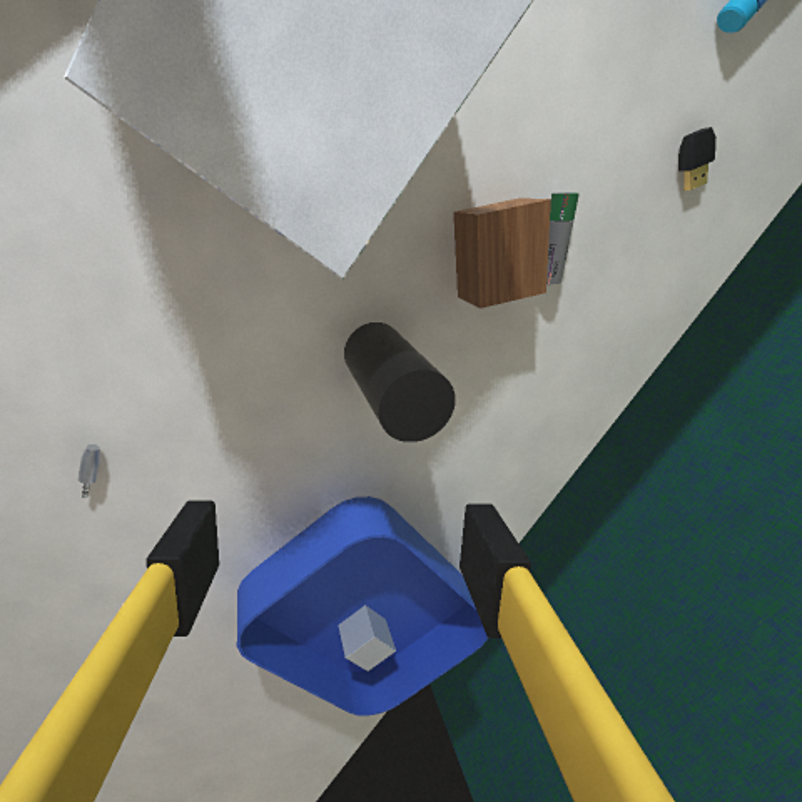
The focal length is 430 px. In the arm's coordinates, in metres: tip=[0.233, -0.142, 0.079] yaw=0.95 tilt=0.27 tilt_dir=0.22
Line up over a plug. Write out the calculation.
Plug: at (89, 468)
Spot straight below the gripper: (291, 357)
Gap right in the image ≈ -0.122 m
Gap up in the image ≈ -0.058 m
Image right, in the arm's axes = (cos(yaw), sin(yaw)) = (cos(0.95), sin(0.95)) = (0.582, 0.813)
Image up, in the arm's axes = (-sin(yaw), cos(yaw)) = (-0.813, 0.582)
Move = gap right × image right + gap up × image up = -0.122 × (0.582, 0.813) + (-0.058) × (-0.813, 0.582) = (-0.024, -0.133) m
Target = tip + move = (0.233, -0.142) + (-0.024, -0.133) = (0.209, -0.275) m
Length of the move = √((-0.024)² + (-0.133)²) = 0.135 m
Already lined up (within 0.02 m)? 0.135 ≥ 0.02, so no
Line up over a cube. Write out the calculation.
Cube: at (366, 639)
Spot straight below the gripper: (291, 357)
Gap right in the image ≈ 0.048 m
Gap up in the image ≈ -0.230 m
Image right, in the arm's axes = (cos(yaw), sin(yaw)) = (cos(0.95), sin(0.95)) = (0.582, 0.813)
Image up, in the arm's axes = (-sin(yaw), cos(yaw)) = (-0.813, 0.582)
Move = gap right × image right + gap up × image up = 0.048 × (0.582, 0.813) + (-0.230) × (-0.813, 0.582) = (0.215, -0.095) m
Target = tip + move = (0.233, -0.142) + (0.215, -0.095) = (0.448, -0.237) m
Length of the move = √(0.215² + (-0.095)²) = 0.235 m
Already lined up (within 0.02 m)? 0.235 ≥ 0.02, so no
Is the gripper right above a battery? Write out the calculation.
Battery: at (560, 233)
Spot straight below the gripper: (291, 357)
Gap right in the image ≈ 0.156 m
Gap up in the image ≈ 0.072 m
Image right, in the arm's axes = (cos(yaw), sin(yaw)) = (cos(0.95), sin(0.95)) = (0.582, 0.813)
Image up, in the arm's axes = (-sin(yaw), cos(yaw)) = (-0.813, 0.582)
Move = gap right × image right + gap up × image up = 0.156 × (0.582, 0.813) + 0.072 × (-0.813, 0.582) = (0.032, 0.169) m
Target = tip + move = (0.233, -0.142) + (0.032, 0.169) = (0.265, 0.027) m
Length of the move = √(0.032² + 0.169²) = 0.172 m
Lined up (within 0.02 m)? 0.172 ≥ 0.02, so no
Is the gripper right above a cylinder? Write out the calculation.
Cylinder: at (398, 383)
Spot straight below the gripper: (291, 357)
Gap right in the image ≈ 0.040 m
Gap up in the image ≈ 0.014 m (measured parallel to the ground, though from here the point appears below the landing spot)
Image right, in the arm's axes = (cos(yaw), sin(yaw)) = (cos(0.95), sin(0.95)) = (0.582, 0.813)
Image up, in the arm's axes = (-sin(yaw), cos(yaw)) = (-0.813, 0.582)
Move = gap right × image right + gap up × image up = 0.040 × (0.582, 0.813) + 0.014 × (-0.813, 0.582) = (0.012, 0.041) m
Target = tip + move = (0.233, -0.142) + (0.012, 0.041) = (0.245, -0.101) m
Length of the move = √(0.012² + 0.041²) = 0.043 m
Lined up (within 0.02 m)? 0.043 ≥ 0.02, so no
